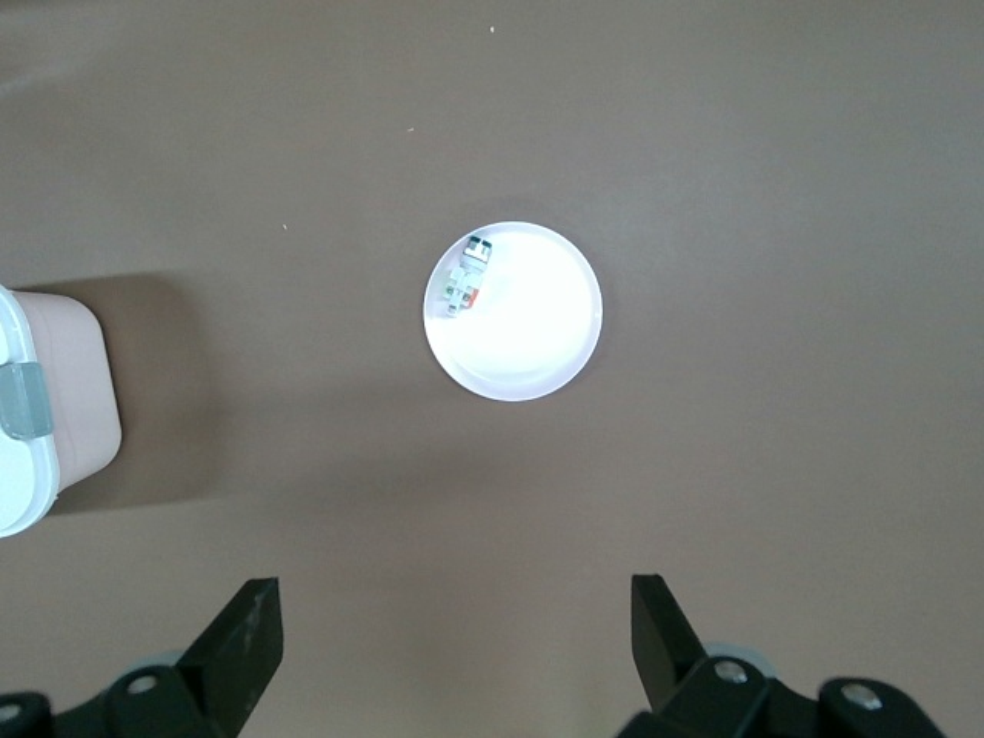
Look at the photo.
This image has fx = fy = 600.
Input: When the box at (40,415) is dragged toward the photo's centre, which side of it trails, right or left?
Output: left
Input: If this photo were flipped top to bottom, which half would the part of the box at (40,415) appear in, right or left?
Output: left
